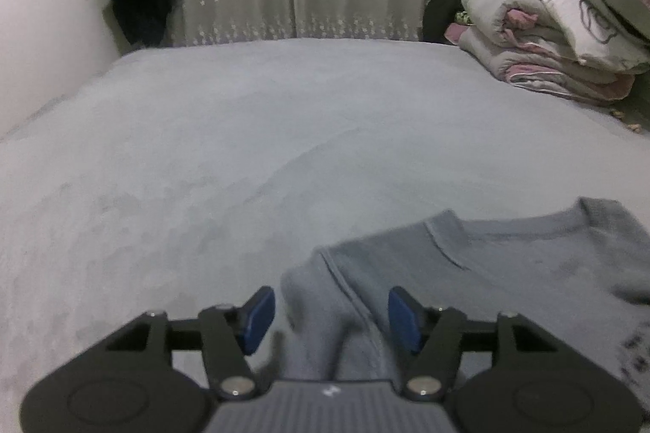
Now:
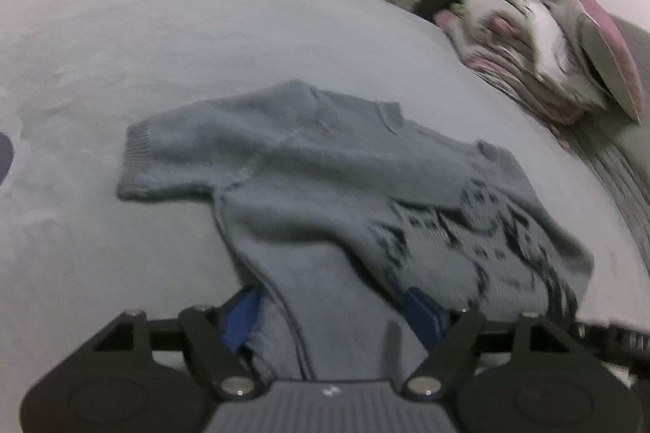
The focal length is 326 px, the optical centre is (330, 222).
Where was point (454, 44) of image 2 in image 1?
[479, 59]
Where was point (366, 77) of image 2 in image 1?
[403, 173]
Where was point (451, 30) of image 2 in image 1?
[468, 44]
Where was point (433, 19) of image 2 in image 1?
[446, 39]
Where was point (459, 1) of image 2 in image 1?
[463, 9]
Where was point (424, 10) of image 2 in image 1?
[431, 33]
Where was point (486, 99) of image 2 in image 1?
[544, 116]
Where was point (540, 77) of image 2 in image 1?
[582, 60]
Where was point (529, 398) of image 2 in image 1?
on the gripper
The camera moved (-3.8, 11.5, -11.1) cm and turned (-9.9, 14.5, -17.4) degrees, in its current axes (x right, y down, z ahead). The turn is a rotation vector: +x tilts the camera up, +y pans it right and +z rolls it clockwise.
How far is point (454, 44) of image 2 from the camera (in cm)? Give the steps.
In image 1: (479, 59)
Lens distortion: too large to triangulate
Estimated depth ≈ 103.9 cm
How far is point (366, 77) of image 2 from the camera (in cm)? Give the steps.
In image 1: (403, 173)
Lens distortion: too large to triangulate
Estimated depth ≈ 43.0 cm
